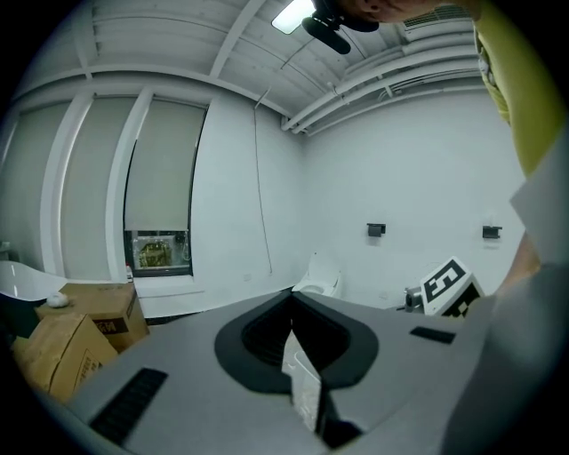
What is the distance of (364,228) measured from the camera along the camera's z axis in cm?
138.0

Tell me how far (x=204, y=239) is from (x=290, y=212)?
1.17 metres

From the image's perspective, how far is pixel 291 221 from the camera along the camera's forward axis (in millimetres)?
1927

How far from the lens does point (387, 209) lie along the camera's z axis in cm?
119.2

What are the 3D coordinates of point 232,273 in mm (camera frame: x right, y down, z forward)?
(-609, 519, 1395)

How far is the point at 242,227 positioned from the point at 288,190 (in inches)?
33.47

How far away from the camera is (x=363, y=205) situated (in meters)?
1.39

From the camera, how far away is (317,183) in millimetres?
1858

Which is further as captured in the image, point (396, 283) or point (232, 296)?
point (232, 296)

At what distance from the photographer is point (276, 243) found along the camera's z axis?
5.828 feet

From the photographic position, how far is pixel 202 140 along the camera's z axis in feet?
3.75

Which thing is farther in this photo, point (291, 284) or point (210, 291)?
point (291, 284)

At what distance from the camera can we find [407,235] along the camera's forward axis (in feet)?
3.40

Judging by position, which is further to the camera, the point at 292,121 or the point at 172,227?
the point at 292,121

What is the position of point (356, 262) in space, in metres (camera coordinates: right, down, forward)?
(0.799, 0.415, 1.432)

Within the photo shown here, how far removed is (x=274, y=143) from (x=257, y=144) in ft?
0.93

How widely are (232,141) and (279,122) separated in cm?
90.8
